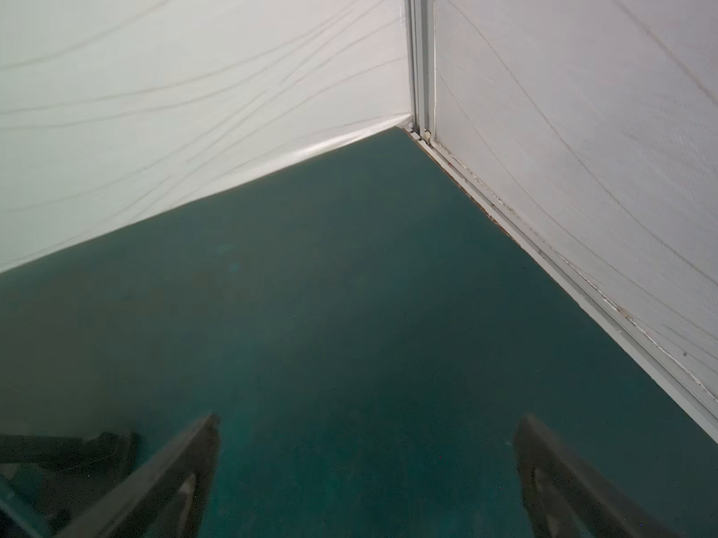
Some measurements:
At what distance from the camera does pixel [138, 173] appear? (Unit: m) I'd estimate 0.445 m.
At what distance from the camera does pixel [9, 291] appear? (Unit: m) I'd estimate 0.431 m.
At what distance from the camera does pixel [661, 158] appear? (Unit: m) I'd estimate 0.205 m.
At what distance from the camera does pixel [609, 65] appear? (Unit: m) I'd estimate 0.216 m.
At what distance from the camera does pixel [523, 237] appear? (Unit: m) I'd estimate 0.347 m.
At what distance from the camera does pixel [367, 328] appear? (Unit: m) I'd estimate 0.286 m.
